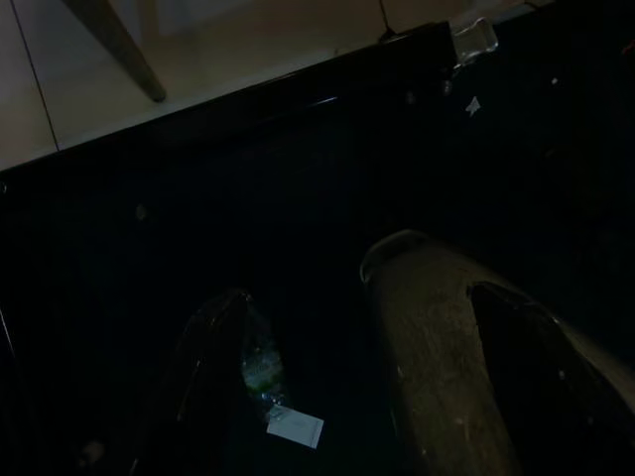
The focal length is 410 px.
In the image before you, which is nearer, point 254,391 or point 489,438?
point 489,438

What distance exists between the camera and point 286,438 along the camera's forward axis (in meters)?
0.362

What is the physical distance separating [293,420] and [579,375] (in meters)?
0.332

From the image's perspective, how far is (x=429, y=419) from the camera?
0.331 feet

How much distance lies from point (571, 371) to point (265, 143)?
1.030 ft

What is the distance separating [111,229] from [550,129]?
1.276ft

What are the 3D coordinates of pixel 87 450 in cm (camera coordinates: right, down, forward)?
(-19.7, 18.2, 34.1)

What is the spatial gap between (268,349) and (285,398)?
0.152ft

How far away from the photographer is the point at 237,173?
1.166 ft

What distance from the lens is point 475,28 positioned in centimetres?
29.5

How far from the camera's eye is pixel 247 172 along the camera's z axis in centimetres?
35.4

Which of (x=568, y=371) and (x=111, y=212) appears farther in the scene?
(x=111, y=212)

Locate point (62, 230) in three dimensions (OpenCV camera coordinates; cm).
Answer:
(-23.8, -0.5, 37.0)

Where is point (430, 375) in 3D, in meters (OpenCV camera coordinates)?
(0.030, 0.038, 0.111)

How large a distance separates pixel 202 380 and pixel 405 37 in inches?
10.25

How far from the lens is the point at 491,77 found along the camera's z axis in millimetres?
332

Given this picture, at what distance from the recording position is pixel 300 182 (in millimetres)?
351

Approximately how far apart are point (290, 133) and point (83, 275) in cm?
22.8

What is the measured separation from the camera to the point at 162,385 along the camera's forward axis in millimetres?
70

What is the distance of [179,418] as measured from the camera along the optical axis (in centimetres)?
6.4

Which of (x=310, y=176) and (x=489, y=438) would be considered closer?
(x=489, y=438)
